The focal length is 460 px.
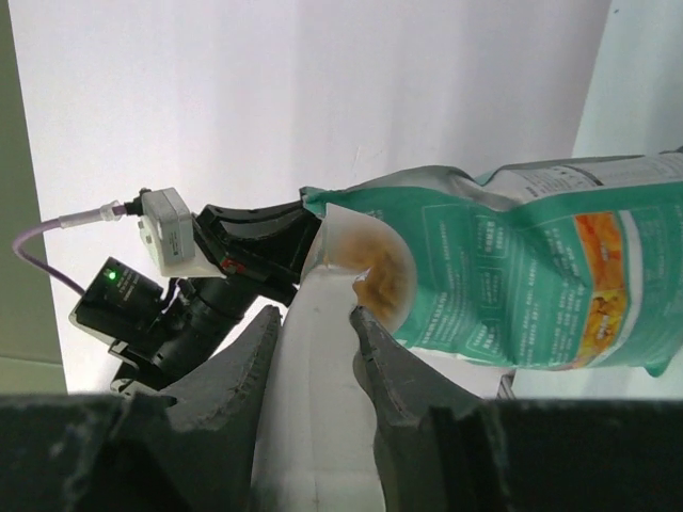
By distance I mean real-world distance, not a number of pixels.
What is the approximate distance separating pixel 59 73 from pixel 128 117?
0.456ft

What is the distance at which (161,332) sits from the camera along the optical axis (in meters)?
0.38

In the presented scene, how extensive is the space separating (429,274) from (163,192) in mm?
198

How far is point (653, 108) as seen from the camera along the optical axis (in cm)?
52.7

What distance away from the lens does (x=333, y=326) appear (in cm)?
12.5

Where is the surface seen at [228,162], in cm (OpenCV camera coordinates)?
(-20.0, -16.5, 80.2)

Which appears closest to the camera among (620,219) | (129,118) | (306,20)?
(620,219)

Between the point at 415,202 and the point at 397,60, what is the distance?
48.2 cm

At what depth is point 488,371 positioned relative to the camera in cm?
92.8

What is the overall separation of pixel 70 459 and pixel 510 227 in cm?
34.6

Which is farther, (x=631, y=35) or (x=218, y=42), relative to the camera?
(x=218, y=42)

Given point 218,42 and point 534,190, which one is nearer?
point 534,190

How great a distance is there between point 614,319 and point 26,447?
0.40 meters

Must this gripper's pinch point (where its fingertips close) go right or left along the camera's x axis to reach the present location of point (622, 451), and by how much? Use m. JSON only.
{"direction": "right", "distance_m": 0.028}

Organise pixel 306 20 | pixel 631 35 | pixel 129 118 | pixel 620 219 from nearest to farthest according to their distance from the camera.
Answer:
pixel 620 219, pixel 631 35, pixel 306 20, pixel 129 118

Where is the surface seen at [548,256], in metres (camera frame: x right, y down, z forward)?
(0.151, 0.000, 0.344)

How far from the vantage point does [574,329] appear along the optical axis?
349 millimetres

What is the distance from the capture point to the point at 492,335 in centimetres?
34.8

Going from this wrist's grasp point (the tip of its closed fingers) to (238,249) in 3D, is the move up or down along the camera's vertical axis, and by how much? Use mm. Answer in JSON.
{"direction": "up", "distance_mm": 24}

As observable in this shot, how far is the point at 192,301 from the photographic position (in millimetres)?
376

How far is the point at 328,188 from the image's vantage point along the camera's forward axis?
81.1cm

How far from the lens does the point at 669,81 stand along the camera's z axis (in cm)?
50.3

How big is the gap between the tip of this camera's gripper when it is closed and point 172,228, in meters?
0.20

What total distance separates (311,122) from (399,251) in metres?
0.63

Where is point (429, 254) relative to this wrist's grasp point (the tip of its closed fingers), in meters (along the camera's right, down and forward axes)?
(0.071, -0.019, 0.183)

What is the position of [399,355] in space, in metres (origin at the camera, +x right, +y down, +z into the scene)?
(0.012, 0.021, 0.098)

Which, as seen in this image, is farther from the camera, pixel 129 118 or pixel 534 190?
pixel 129 118
